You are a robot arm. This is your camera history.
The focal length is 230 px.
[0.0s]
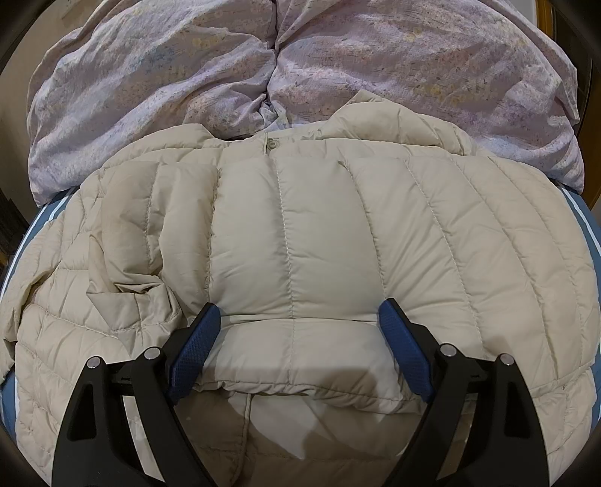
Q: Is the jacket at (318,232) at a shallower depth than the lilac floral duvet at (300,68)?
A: Yes
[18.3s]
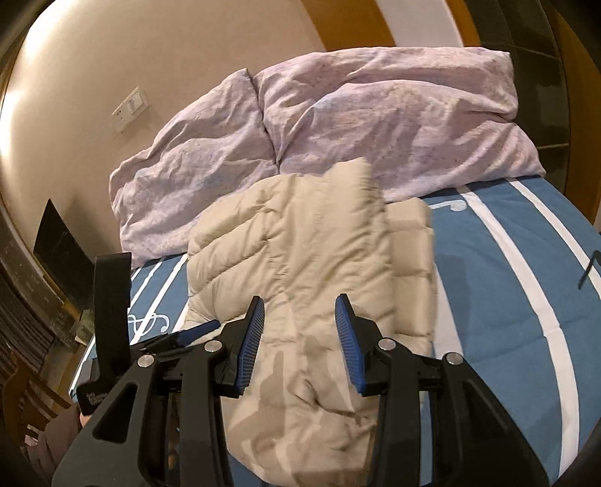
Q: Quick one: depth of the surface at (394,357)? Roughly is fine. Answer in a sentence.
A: In camera coordinates, the surface at (394,357) has a depth of 66 mm.
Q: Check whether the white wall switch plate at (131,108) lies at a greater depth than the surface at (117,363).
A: Yes
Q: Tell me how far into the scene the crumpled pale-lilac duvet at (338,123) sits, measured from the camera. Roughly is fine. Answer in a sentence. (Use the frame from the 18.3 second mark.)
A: The range from the camera to the crumpled pale-lilac duvet at (338,123) is 356 mm.
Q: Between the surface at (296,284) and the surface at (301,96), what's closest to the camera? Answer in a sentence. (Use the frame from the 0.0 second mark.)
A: When the surface at (296,284) and the surface at (301,96) are compared by distance to the camera, the closer is the surface at (296,284).
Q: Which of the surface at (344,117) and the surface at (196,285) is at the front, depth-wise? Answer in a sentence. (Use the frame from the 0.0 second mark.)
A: Looking at the surface at (344,117) and the surface at (196,285), the camera sits closer to the surface at (196,285).
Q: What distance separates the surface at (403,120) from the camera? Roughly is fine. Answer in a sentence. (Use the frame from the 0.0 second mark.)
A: The surface at (403,120) has a depth from the camera of 175 mm.
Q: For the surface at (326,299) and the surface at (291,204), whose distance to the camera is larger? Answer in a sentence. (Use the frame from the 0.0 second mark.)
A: Of the surface at (326,299) and the surface at (291,204), the one with the larger depth is the surface at (291,204).
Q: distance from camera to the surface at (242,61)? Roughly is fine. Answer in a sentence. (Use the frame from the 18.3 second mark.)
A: The surface at (242,61) lies at roughly 414 mm from the camera.
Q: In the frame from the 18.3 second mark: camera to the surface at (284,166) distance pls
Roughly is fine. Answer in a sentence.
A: The z-distance from the camera to the surface at (284,166) is 468 mm.
